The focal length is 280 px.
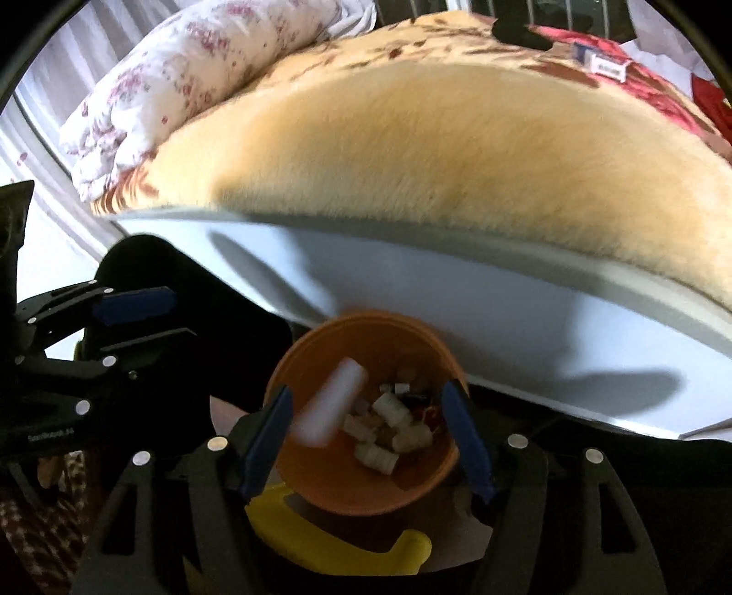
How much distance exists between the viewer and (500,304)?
0.211 m

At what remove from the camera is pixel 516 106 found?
0.278 ft

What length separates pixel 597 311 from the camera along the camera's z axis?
0.145m

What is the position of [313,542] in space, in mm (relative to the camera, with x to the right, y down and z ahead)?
(-67, 273, 257)

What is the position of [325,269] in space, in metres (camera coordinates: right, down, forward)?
(-0.048, -0.054, 0.311)

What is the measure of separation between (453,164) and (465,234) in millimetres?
36

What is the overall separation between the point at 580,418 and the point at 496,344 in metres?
0.252

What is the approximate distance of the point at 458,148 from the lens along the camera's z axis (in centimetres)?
9.9

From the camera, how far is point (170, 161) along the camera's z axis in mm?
200

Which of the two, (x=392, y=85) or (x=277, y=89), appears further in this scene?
(x=277, y=89)

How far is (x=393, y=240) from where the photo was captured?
16.2cm

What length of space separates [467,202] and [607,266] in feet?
0.249

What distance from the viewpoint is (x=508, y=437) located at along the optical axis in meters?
0.073

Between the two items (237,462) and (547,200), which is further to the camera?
(547,200)

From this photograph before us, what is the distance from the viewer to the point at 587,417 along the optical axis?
33.4 cm

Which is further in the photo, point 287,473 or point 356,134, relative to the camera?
point 287,473

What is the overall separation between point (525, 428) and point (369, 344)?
0.290 meters
